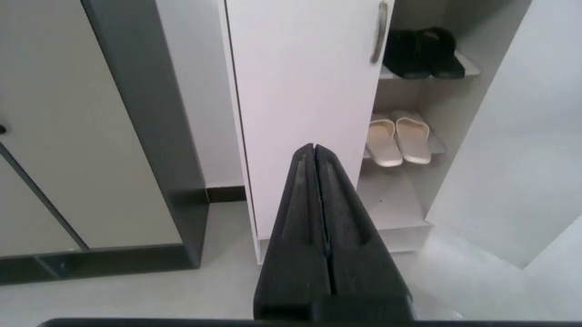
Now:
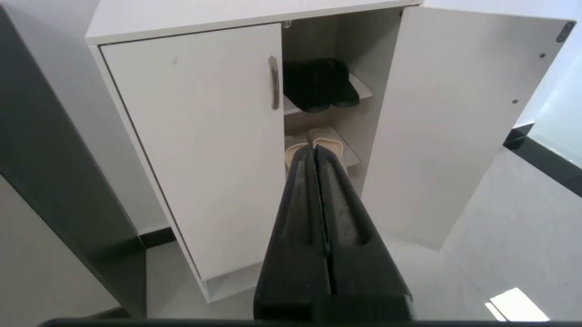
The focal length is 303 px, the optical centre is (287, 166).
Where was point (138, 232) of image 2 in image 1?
[206, 185]
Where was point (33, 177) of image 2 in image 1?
[138, 97]
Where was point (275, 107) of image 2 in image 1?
[373, 61]
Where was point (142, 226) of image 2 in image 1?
[211, 180]
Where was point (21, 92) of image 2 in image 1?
[142, 21]
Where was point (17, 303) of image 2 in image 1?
[104, 216]
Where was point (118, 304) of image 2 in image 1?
[181, 242]
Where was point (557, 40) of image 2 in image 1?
out of view
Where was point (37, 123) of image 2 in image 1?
[148, 53]
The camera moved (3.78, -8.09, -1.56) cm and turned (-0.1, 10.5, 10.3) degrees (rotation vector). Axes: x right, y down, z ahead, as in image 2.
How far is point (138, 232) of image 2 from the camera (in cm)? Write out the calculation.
Match in image 1: (206, 185)
Lens distortion: small
Corrected for the turn = (206, 185) rotated by (0.1, -10.5, -10.3) degrees = (148, 206)
Shift in y = 206 - 232 = -26 px
Pixels from centre = 206 - 166 = 40 px
Depth = (focal length × move down - pixels from centre × move ahead) / shift = (303 × (-8.09) - 40 × (-1.56)) / (-26) = (-2451.27 - (-62.4)) / (-26) = -2388.87 / (-26) = 91.9 cm
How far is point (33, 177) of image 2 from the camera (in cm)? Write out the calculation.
Match in image 1: (138, 97)
Lens distortion: small
Corrected for the turn = (138, 97) rotated by (0.1, -10.5, -10.3) degrees = (50, 125)
Shift in y = 125 - 177 = -52 px
Pixels from centre = 125 - 166 = -41 px
Depth = (focal length × move down - pixels from centre × move ahead) / shift = (303 × (-8.09) - (-41) × (-1.56)) / (-52) = (-2451.27 - 63.96) / (-52) = -2515.23 / (-52) = 48.4 cm
